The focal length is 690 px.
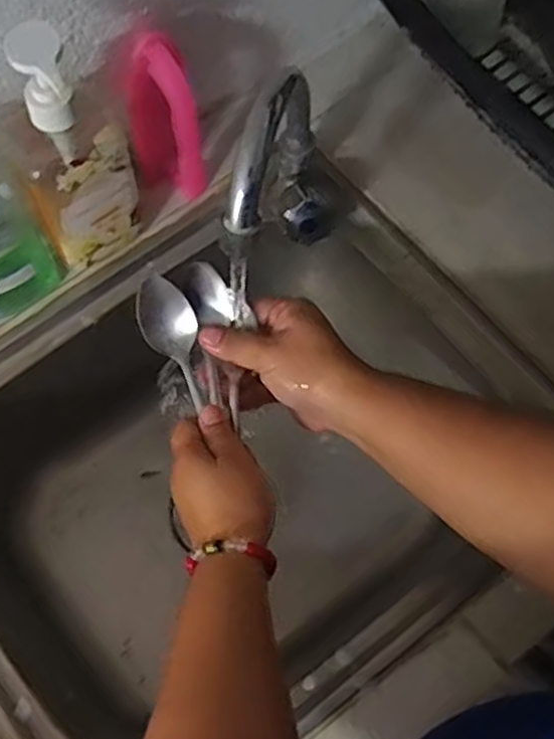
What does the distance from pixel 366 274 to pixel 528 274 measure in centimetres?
13.5

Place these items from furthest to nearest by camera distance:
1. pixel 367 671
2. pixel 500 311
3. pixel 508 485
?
1. pixel 500 311
2. pixel 367 671
3. pixel 508 485

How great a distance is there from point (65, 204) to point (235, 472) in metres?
0.231

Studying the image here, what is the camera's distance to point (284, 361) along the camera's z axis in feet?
1.563

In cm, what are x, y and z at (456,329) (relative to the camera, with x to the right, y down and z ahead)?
(15.0, -3.0, 59.9)

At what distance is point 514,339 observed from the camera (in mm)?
582

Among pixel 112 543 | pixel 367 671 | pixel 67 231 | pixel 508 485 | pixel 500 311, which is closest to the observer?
pixel 508 485

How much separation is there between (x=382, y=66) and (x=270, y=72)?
102 mm

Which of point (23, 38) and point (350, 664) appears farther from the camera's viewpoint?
point (350, 664)

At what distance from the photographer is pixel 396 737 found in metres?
0.462

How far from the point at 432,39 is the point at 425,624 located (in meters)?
0.439

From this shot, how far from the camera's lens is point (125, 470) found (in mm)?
715

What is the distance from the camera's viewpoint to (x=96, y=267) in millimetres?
591

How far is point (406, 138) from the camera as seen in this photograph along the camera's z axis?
65.1 cm

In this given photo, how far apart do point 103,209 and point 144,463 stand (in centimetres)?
29.3

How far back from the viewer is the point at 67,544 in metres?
0.670

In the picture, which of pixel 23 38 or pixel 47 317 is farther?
pixel 47 317

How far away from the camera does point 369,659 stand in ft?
1.589

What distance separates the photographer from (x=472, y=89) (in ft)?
1.778

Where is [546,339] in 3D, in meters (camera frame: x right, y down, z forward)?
(0.214, -0.021, 0.573)

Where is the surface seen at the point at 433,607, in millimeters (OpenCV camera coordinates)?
(118, 181, 510)

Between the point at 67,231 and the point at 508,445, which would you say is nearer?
the point at 508,445
